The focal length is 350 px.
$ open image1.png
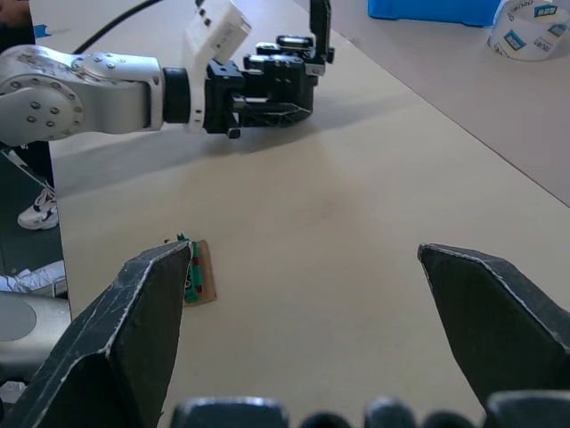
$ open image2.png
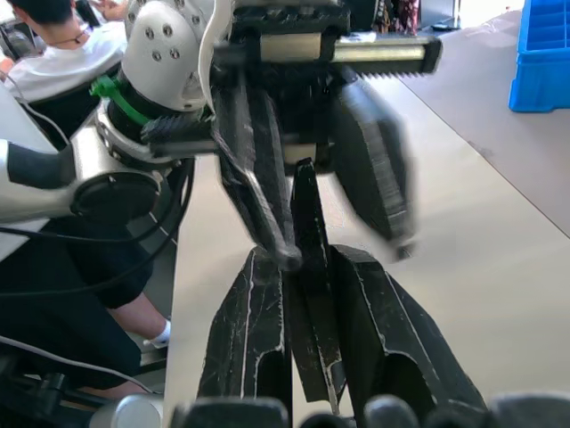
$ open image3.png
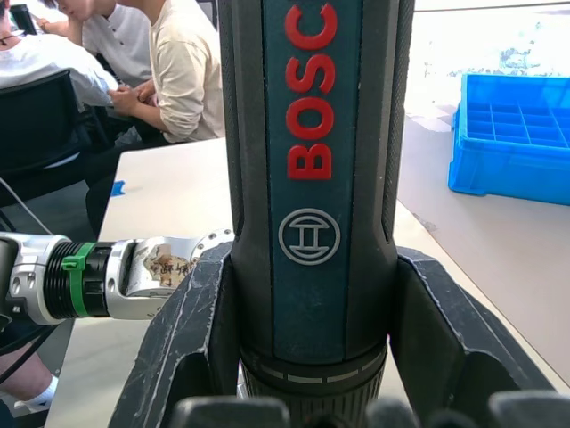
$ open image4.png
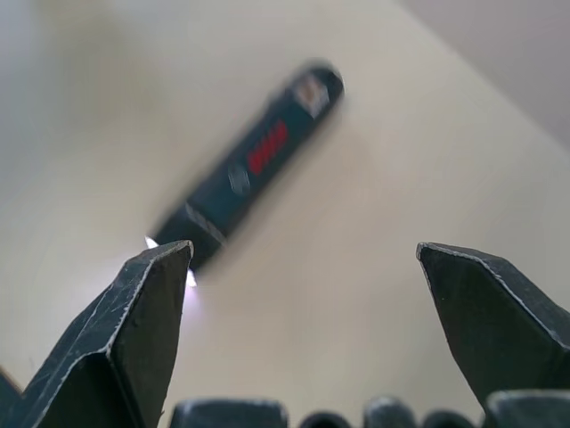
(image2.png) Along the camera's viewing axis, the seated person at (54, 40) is 103 cm out.
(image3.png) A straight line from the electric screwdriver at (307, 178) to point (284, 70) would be 2 cm long.
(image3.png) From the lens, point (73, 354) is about 30 cm away.
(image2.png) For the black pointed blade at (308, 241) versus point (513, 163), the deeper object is point (513, 163).
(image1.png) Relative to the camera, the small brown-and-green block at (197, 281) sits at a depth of 23 cm.
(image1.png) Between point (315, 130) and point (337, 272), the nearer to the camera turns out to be point (337, 272).
